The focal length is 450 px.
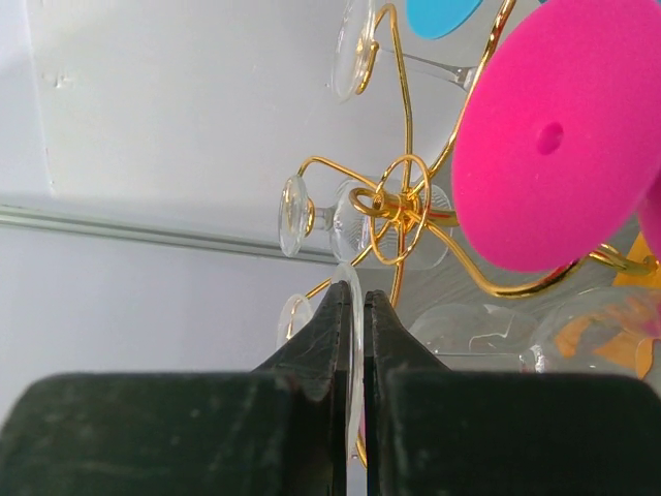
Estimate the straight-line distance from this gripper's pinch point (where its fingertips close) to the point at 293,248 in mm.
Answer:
162

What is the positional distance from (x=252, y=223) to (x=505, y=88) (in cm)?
84.2

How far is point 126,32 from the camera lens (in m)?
0.546

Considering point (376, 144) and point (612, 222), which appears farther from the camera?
point (376, 144)

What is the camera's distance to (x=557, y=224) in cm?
10.6

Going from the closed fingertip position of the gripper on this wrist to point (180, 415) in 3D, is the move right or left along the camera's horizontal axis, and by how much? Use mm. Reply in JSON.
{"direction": "left", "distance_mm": 21}

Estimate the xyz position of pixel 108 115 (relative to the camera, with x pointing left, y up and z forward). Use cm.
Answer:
(31.4, 18.9, 66.1)

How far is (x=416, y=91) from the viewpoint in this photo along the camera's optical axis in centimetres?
63.7

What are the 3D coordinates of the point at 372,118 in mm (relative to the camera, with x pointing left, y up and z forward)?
(-65, 199, 684)

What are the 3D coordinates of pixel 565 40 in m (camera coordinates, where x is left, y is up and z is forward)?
(-0.061, 0.054, 0.110)

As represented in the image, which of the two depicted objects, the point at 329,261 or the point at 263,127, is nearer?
the point at 263,127

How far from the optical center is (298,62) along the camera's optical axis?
58.9 cm

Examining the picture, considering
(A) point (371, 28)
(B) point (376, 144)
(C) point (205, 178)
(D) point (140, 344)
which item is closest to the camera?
(A) point (371, 28)

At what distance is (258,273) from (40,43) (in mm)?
577

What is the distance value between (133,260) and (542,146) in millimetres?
920

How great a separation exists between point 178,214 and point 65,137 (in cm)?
24.4

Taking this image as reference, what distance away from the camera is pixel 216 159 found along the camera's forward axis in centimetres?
75.9

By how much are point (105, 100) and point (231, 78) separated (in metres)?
0.180

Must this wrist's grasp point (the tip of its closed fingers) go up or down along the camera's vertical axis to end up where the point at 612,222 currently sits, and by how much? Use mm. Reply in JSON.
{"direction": "up", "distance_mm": 23}

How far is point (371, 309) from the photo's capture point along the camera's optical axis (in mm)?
121

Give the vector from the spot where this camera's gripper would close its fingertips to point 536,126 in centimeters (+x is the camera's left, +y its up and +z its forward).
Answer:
(-4.6, 5.0, -3.2)

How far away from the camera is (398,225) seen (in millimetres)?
231

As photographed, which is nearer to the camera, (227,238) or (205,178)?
(205,178)

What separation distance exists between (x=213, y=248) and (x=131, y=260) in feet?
0.522

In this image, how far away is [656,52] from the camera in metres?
0.087

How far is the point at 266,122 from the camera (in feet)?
2.248

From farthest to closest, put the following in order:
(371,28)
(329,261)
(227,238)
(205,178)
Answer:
1. (329,261)
2. (227,238)
3. (205,178)
4. (371,28)
